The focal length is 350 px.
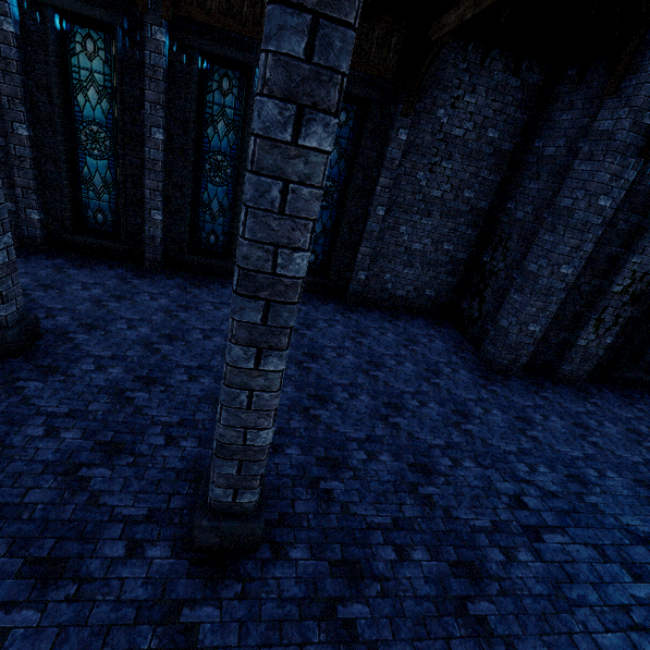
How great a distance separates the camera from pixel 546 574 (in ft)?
14.3

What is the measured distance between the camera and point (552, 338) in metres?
9.24

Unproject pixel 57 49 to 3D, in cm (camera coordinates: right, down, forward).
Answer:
(-597, -611, 780)

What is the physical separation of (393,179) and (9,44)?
912cm

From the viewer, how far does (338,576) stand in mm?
3752

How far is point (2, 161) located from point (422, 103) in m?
10.5

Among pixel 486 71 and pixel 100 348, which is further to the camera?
pixel 486 71

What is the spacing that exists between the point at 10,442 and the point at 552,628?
671 cm

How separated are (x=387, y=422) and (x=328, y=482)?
1.88m

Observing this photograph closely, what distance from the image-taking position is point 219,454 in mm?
3144

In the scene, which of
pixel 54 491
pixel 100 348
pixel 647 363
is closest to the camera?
pixel 54 491

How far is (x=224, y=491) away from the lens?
338 cm

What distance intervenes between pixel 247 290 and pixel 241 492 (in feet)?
7.07

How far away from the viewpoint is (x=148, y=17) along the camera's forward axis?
757 cm

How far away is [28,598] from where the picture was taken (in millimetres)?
2971

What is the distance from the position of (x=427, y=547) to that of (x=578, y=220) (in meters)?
7.18

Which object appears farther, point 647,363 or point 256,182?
point 647,363

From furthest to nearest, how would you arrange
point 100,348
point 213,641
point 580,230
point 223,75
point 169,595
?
point 223,75 → point 580,230 → point 100,348 → point 169,595 → point 213,641

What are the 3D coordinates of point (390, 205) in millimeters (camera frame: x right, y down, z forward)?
(1860, -3412, 10101)

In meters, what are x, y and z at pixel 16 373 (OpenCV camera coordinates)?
(-4.76, 0.76, 5.27)

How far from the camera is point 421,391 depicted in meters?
7.54

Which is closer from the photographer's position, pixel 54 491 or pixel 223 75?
pixel 54 491

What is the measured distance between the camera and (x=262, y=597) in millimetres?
3406
